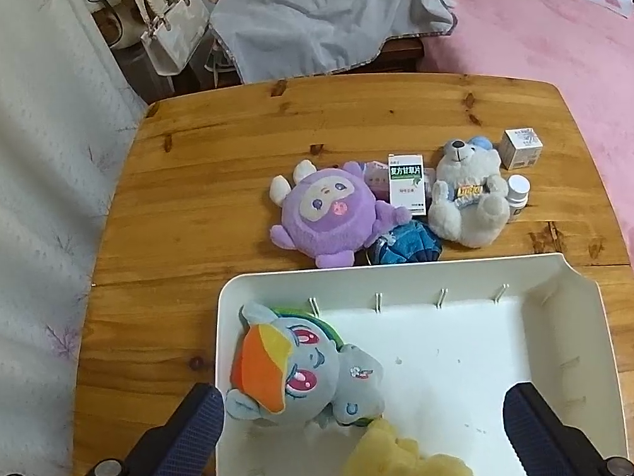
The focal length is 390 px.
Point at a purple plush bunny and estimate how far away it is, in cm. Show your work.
Position in the image: (332, 214)
Opposite edges: (280, 246), (364, 182)
Size in the image = √((364 − 280)² + (246 − 182)²) = 106 px
Physical size ≈ 10.0 cm
Distance = focal length × physical size ÷ size in the image = 390 × 10.0 ÷ 106 = 36.8 cm
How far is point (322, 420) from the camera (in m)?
0.310
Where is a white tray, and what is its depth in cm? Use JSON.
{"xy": [451, 360], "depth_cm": 34.7}
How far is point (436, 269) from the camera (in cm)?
30.0
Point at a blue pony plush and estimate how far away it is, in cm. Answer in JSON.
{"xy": [293, 368], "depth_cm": 27.9}
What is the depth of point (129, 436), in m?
0.324
